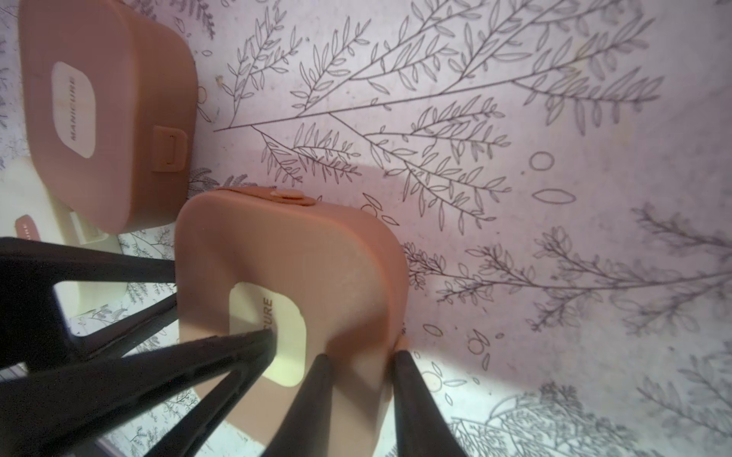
### What's the left-right, up-down, front-back correction to get the jaws on the brown rounded-square case seen at (106, 118)?
A: right by 12.3 centimeters, down by 7.6 centimeters, forward by 6.7 centimeters B: left by 12.3 centimeters, up by 7.6 centimeters, forward by 6.7 centimeters C: right by 12.3 centimeters, up by 7.6 centimeters, forward by 6.7 centimeters D: left by 12.3 centimeters, down by 7.6 centimeters, forward by 6.7 centimeters
B

